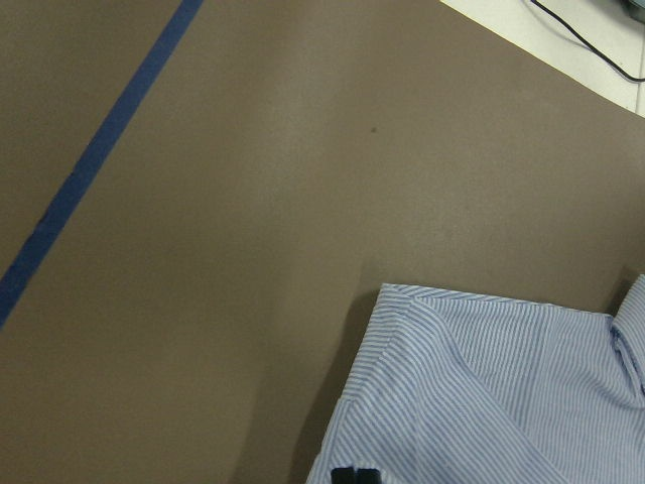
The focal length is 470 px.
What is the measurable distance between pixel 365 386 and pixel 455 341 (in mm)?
57

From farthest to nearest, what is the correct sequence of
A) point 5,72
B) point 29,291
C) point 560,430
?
1. point 560,430
2. point 5,72
3. point 29,291

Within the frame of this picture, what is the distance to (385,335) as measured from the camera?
0.23 meters

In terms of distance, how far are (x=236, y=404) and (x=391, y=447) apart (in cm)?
7.5

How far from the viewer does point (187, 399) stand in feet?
0.67

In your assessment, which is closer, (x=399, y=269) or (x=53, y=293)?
(x=53, y=293)

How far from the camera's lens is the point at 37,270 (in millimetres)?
200

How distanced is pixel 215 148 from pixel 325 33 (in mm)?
103

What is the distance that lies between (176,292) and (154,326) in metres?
0.02

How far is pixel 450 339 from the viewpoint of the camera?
0.24m

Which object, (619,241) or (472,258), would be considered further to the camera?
(619,241)

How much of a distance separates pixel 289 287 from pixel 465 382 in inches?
4.07

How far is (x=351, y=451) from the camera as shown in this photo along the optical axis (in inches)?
8.24

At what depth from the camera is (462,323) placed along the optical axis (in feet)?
0.83

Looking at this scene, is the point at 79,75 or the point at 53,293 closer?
the point at 53,293

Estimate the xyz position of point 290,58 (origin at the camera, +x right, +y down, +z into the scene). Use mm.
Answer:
(-18, -106, 268)

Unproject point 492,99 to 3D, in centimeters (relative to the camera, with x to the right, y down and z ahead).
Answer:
(11.0, -9.5, 30.6)

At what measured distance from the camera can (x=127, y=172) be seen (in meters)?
0.22

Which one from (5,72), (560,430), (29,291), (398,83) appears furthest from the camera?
(398,83)

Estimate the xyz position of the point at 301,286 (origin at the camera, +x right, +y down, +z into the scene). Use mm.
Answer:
(-11, 21, 234)

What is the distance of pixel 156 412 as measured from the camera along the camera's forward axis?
19.9cm

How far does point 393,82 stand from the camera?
0.935ft

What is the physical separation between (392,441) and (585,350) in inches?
5.25
